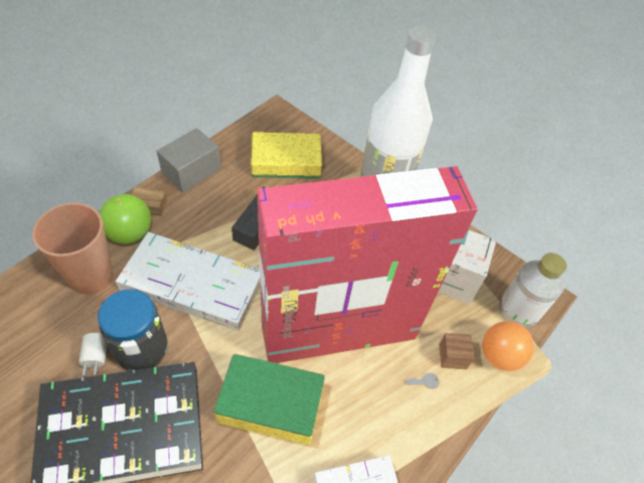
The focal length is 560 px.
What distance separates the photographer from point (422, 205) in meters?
0.507

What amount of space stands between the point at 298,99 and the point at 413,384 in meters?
1.522

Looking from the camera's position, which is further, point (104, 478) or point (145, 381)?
point (145, 381)

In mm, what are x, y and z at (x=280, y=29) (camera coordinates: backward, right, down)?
(-2270, -169, -858)

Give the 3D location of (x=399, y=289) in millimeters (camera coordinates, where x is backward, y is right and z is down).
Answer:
(-606, 84, 52)

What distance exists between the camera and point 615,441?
1388mm

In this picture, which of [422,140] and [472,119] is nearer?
[422,140]

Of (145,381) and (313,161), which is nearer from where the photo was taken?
(145,381)

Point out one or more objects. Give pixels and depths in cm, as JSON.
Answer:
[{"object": "cup", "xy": [71, 236], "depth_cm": 72.0}, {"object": "sponge", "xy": [286, 155], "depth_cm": 86.4}, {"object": "ball", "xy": [508, 346], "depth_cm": 67.3}, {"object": "book", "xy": [119, 427], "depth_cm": 61.4}]

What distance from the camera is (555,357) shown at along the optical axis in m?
1.509

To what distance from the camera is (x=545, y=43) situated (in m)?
2.350

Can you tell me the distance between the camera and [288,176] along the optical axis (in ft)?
2.870

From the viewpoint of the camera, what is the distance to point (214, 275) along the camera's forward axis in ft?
2.423

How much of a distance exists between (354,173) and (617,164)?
1457 mm

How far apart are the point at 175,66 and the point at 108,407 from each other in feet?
5.613

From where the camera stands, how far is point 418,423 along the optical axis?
2.193ft

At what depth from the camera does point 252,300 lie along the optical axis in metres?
0.738

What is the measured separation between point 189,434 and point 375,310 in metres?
0.247
